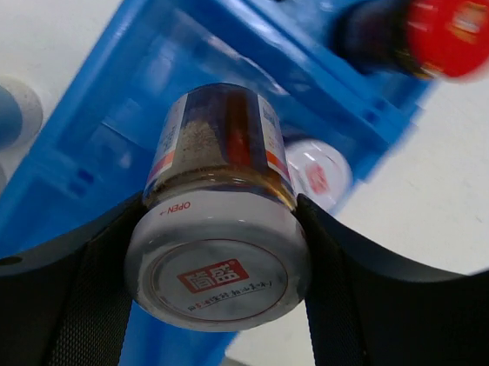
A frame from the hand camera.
the red cap at column 458, row 9 lateral side: Right.
end effector to the red cap at column 458, row 9 axial: 11 centimetres.
the blue bin at column 192, row 26 side relative to gripper (left/right): Left.
the blue bin at column 192, row 26 depth from viewpoint: 30 centimetres.
